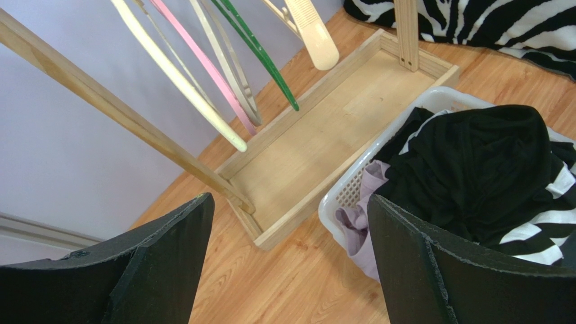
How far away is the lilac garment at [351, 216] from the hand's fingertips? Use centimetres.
Looks like 38.5 centimetres.

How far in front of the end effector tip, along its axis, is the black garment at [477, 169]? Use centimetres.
17.7 centimetres along the approach axis.

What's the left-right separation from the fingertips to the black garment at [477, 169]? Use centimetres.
25.9 centimetres right or so.

